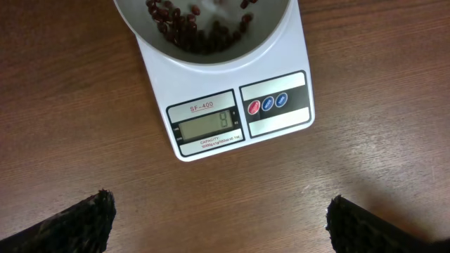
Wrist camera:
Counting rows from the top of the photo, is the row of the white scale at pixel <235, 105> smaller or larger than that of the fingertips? smaller
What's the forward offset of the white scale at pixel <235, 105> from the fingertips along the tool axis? approx. 142 mm
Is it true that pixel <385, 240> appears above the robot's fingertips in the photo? no
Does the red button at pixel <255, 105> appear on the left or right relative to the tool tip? right
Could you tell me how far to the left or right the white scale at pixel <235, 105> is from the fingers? 10 mm to the right
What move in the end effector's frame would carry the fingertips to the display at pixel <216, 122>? 9 mm to the left / 25 mm down / 137 mm forward
